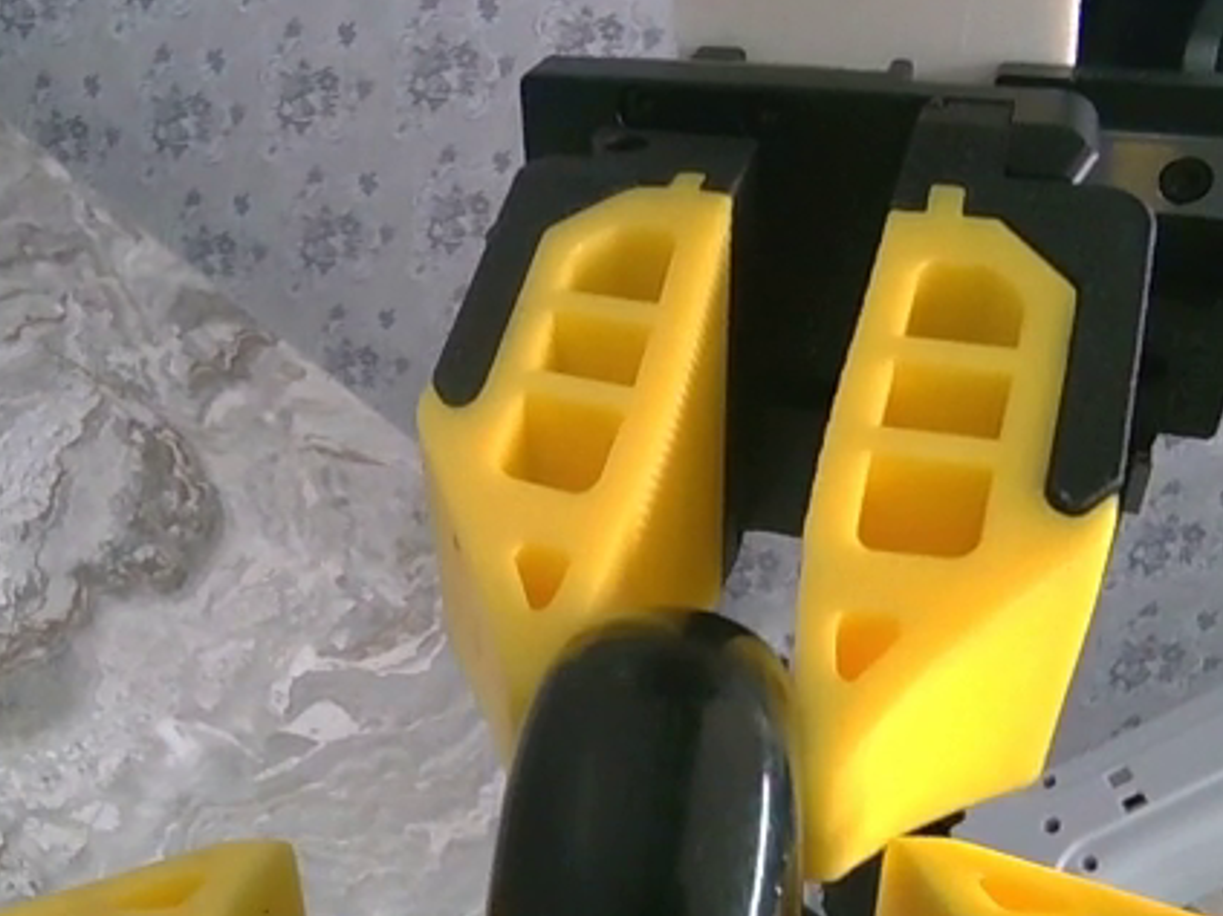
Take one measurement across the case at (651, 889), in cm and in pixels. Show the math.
True span ~ 2.1 cm
Endpoints: (490, 889), (802, 889)
Span in the image = 802 - 490 = 312 px
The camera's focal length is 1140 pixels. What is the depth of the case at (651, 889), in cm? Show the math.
Depth = focal length * true span / span in the image = 1140 * 2.1 / 312 = 7.7 cm
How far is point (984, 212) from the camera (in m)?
0.119
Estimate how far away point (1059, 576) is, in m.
0.096
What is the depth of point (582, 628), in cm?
9.9
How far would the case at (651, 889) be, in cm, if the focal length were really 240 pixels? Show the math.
Depth = focal length * true span / span in the image = 240 * 2.1 / 312 = 1.6 cm
